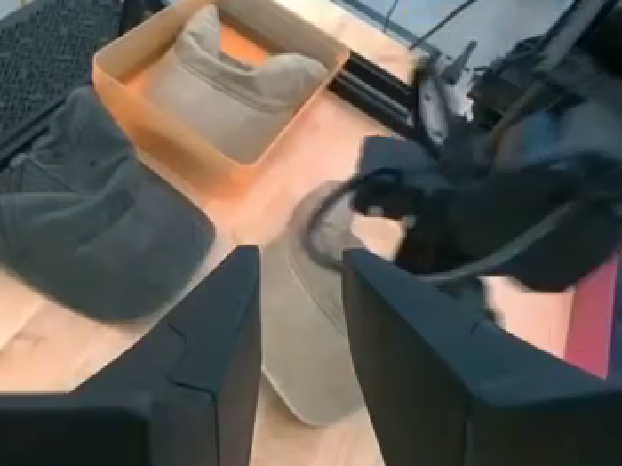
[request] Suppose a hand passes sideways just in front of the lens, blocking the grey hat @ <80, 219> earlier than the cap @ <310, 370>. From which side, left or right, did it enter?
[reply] left
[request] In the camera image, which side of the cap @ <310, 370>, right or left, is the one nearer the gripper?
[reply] left
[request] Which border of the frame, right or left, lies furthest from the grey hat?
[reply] right
